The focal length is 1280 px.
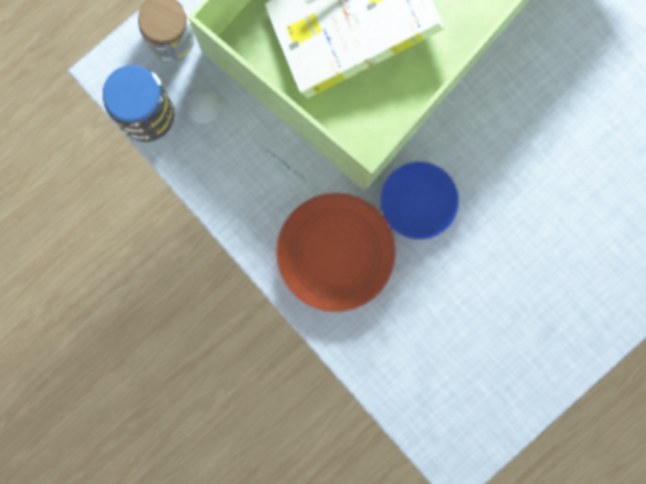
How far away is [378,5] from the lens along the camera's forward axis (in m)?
1.463

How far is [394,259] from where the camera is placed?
4.866 feet

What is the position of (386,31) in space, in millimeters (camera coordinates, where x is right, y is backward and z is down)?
(72, -1454, -242)

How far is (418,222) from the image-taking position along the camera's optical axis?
1.516m

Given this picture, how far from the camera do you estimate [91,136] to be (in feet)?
7.822

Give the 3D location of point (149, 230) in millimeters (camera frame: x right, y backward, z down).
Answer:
(-323, -2373, -21)

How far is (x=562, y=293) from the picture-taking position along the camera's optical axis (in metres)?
1.517

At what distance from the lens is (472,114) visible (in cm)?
153.1

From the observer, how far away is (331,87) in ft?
5.013

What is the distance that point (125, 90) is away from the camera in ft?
4.537

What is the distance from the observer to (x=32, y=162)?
238.0 cm
